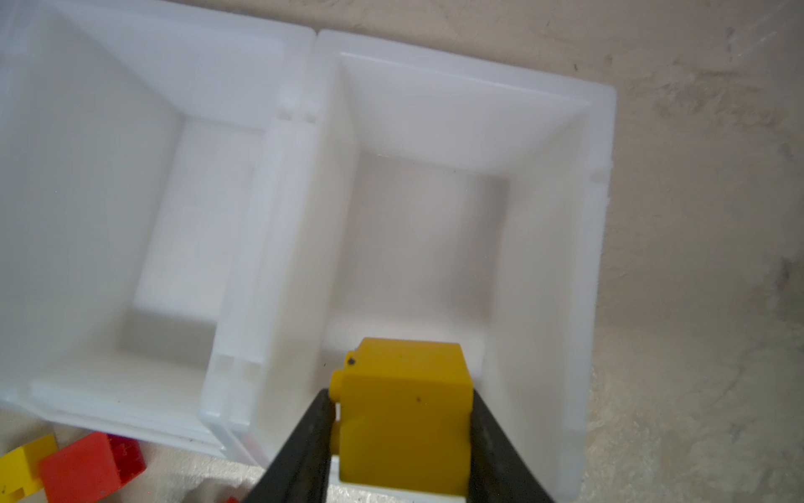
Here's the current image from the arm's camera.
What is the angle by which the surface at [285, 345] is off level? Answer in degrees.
90°
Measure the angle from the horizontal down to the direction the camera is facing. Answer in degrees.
83°
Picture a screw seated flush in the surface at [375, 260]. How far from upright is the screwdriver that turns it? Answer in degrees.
1°
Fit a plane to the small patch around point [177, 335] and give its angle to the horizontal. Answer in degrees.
1°
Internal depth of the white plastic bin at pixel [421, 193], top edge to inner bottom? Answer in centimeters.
7.6 cm
